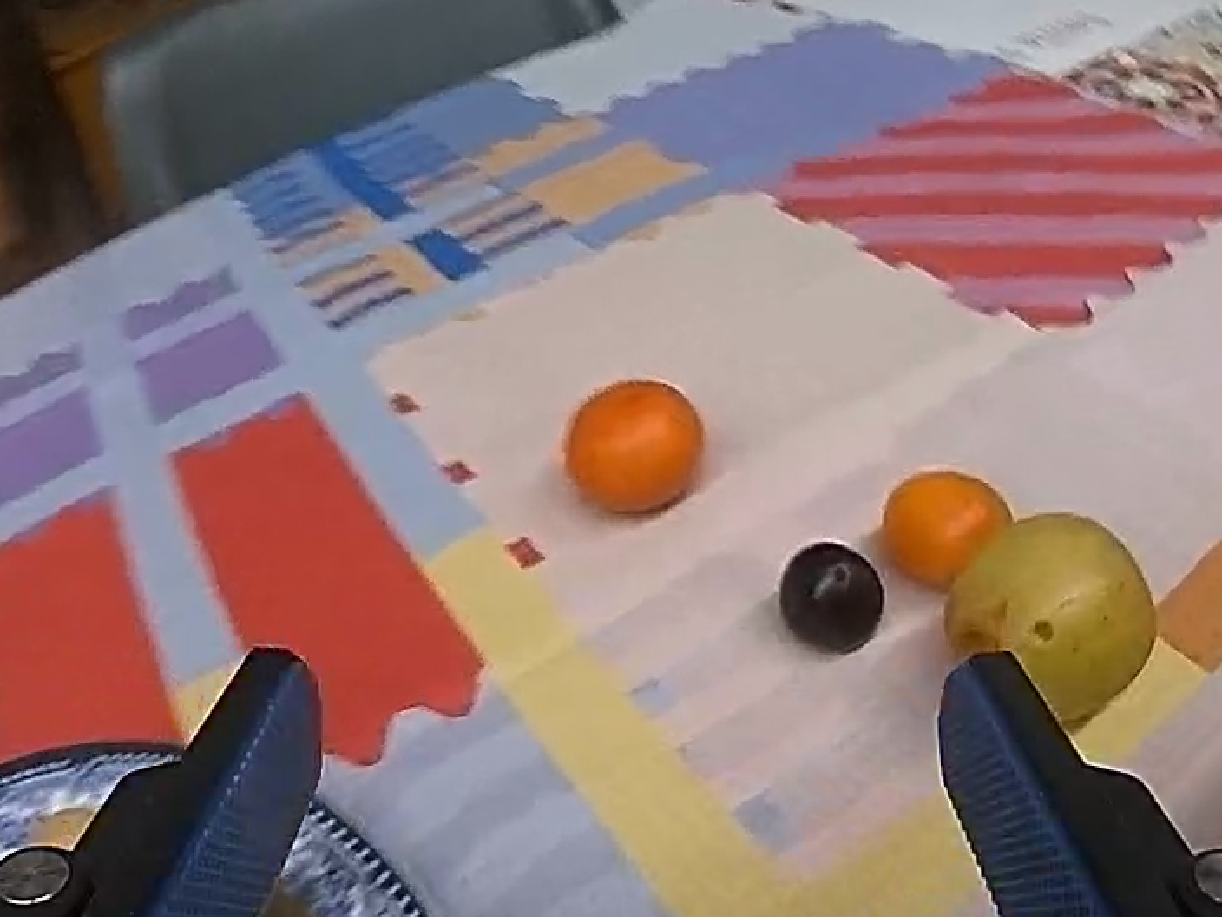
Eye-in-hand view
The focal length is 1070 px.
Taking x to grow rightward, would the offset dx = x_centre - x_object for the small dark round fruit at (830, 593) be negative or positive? negative
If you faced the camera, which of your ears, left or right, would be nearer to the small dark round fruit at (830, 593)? left
